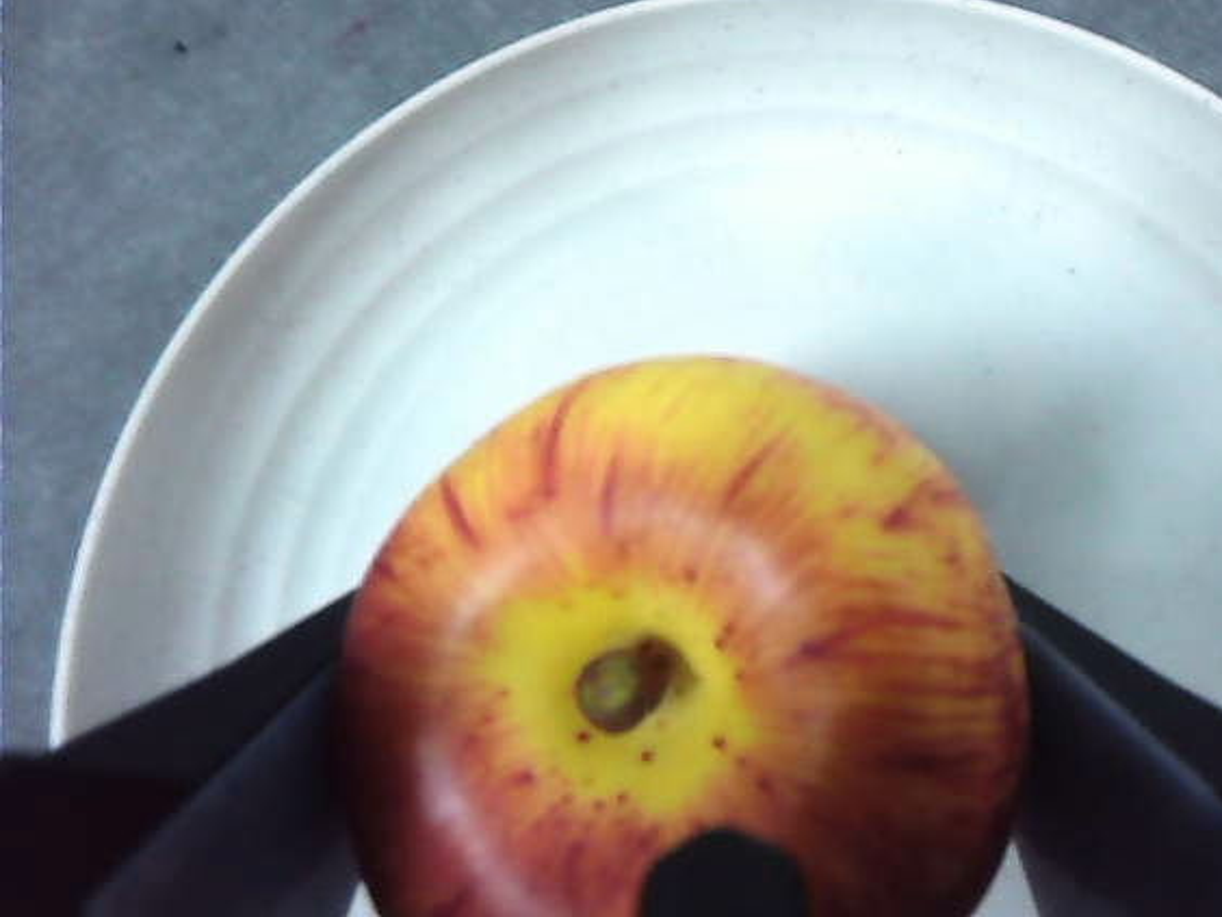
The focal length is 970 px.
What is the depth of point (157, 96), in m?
0.181
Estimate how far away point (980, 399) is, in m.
0.162
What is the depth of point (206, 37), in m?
0.183
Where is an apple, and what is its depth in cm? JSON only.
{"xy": [683, 636], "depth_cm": 8.3}
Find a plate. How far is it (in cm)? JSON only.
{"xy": [867, 202], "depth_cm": 16.9}
